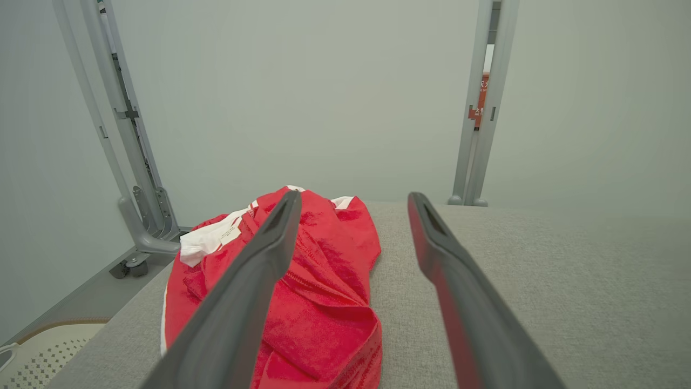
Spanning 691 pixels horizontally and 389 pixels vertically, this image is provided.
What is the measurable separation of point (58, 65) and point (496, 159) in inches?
44.49

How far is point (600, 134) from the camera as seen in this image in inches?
25.97

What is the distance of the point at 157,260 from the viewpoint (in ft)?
2.921

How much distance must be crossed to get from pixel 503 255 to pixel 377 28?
0.581m

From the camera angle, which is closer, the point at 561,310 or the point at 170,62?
the point at 561,310

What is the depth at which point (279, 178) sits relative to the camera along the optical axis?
2.780ft

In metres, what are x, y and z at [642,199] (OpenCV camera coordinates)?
(0.847, 0.039, 0.712)

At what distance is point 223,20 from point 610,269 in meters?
0.912

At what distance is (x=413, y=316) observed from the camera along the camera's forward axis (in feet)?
0.850

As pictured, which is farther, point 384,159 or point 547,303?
point 384,159

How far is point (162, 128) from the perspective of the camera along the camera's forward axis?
0.827 metres

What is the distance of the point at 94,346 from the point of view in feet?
0.839

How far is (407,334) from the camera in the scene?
0.795ft

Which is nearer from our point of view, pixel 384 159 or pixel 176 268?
pixel 176 268

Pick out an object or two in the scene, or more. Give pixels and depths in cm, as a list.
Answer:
- garment (324, 281): 24.1 cm
- bench (513, 254): 33.5 cm

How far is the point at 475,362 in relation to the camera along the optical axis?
0.177 ft

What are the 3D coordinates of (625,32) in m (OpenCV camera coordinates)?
(0.643, -0.352, 0.564)

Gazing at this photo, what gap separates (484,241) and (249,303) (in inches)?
14.63
